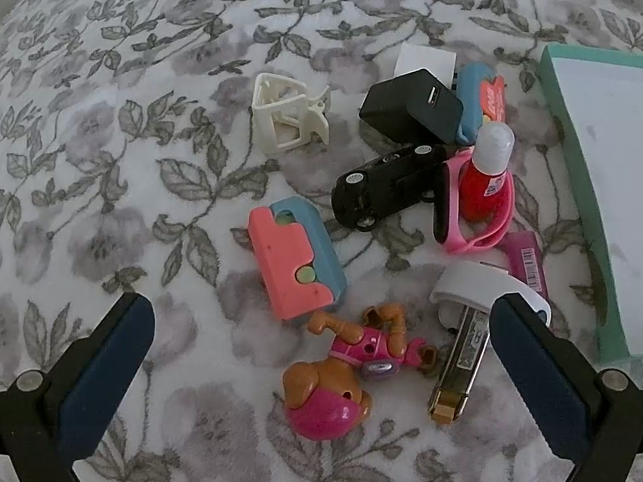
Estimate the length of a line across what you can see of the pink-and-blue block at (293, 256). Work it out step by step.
Actual span ≈ 4.4 cm
Edges: (258, 269), (332, 244)
Apparent span = √((332 - 258)² + (269 - 244)²) = 78 px
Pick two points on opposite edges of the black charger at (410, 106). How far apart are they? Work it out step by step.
Actual span ≈ 6.4 cm
Edges: (362, 106), (463, 107)
Apparent span = √((463 - 362)² + (107 - 106)²) = 101 px
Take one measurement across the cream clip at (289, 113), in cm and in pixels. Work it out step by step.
Actual span ≈ 4.5 cm
Edges: (253, 113), (324, 114)
Apparent span = √((324 - 253)² + (114 - 113)²) = 71 px
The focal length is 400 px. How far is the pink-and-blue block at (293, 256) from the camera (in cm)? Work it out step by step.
Depth = focal length × actual span / apparent span = 400 × 4.4 / 78 = 22.6 cm
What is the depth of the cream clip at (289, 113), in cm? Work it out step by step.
Depth = focal length × actual span / apparent span = 400 × 4.5 / 71 = 25.4 cm
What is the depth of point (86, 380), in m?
0.067
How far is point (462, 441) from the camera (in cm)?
16.7
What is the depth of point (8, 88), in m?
0.403
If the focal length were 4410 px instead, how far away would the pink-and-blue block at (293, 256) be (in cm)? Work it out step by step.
Depth = focal length × actual span / apparent span = 4410 × 4.4 / 78 = 248.8 cm
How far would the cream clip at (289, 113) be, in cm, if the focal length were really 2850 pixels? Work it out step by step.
Depth = focal length × actual span / apparent span = 2850 × 4.5 / 71 = 180.6 cm
